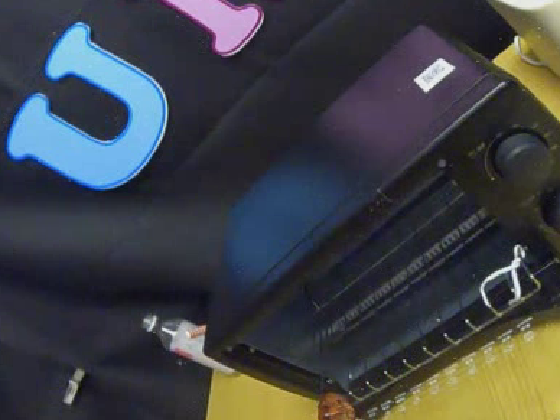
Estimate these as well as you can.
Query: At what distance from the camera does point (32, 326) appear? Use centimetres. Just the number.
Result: 95.9
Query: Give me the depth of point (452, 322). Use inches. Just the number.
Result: 14.3
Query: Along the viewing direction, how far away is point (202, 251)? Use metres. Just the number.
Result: 1.004
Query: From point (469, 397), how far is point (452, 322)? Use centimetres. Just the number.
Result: 8.1
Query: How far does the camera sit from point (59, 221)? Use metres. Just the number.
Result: 0.954
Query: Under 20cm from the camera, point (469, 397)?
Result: Nope.
